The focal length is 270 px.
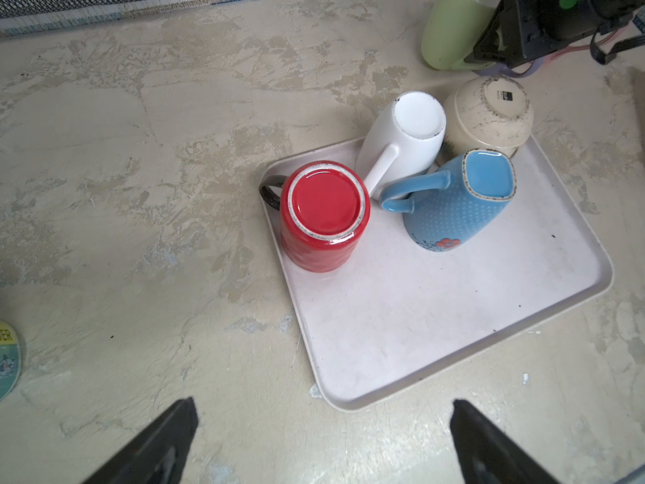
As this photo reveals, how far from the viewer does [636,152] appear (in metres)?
0.374

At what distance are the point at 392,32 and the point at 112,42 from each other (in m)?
0.381

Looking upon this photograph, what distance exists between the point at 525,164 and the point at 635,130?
0.194 metres

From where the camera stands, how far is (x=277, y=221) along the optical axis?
31.4 centimetres

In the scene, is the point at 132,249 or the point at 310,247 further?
the point at 132,249

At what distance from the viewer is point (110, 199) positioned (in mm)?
308

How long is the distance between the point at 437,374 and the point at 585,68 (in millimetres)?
479

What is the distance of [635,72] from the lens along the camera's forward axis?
0.405m

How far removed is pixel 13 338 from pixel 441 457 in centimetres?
42.7

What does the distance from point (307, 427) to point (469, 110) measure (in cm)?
34.7

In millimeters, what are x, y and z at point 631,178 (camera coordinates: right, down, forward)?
(423, -81, 363)

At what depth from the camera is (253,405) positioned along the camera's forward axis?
0.273 meters

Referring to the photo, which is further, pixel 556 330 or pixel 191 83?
pixel 191 83

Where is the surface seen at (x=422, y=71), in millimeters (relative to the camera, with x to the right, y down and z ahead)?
(140, -225, 374)

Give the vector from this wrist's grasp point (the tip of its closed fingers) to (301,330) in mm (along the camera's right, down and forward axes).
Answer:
(-24, 39, 192)

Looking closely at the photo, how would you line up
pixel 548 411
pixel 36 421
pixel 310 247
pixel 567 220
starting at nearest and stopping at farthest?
pixel 310 247 < pixel 36 421 < pixel 548 411 < pixel 567 220

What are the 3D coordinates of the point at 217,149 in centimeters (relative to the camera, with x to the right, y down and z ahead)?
(-12.9, -10.6, 33.0)

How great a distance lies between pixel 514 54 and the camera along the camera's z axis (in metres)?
0.277

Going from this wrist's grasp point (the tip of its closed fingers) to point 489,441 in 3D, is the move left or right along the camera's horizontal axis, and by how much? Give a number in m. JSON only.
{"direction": "right", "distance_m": 0.043}

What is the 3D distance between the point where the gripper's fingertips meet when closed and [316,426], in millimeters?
215

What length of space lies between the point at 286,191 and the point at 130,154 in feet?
0.732

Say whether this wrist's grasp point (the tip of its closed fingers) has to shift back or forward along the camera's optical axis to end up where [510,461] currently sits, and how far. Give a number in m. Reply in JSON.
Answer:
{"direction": "back", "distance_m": 0.032}

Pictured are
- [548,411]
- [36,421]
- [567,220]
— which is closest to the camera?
[36,421]

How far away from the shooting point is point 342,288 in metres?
0.298

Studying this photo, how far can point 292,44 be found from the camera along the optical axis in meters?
0.371

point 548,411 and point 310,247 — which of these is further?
point 548,411

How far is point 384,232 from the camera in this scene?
315 millimetres
